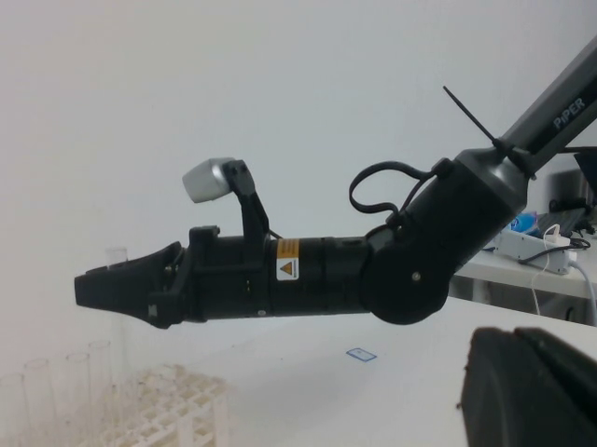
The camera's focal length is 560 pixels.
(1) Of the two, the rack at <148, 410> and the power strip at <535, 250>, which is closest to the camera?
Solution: the rack
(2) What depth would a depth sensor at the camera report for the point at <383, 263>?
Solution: 342 mm
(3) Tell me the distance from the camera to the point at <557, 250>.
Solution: 775 mm
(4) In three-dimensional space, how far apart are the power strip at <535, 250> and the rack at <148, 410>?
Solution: 616 mm
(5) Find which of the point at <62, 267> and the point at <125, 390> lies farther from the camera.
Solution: the point at <62, 267>
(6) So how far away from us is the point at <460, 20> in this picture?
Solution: 734 mm
